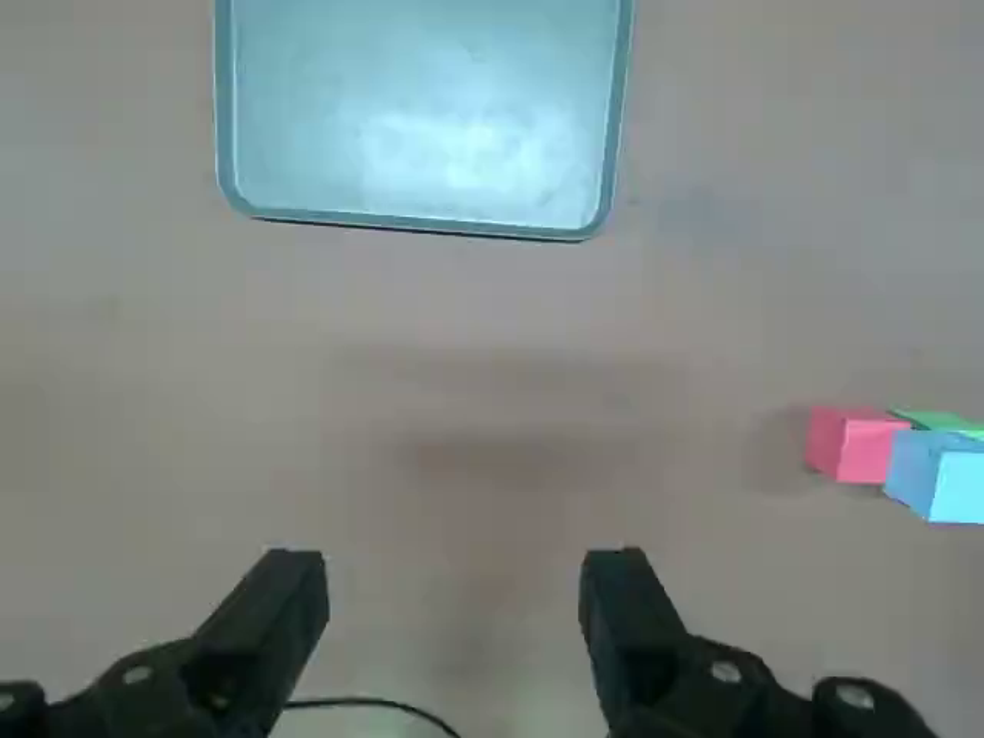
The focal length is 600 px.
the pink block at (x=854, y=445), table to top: 56 mm
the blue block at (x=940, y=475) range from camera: 476 mm
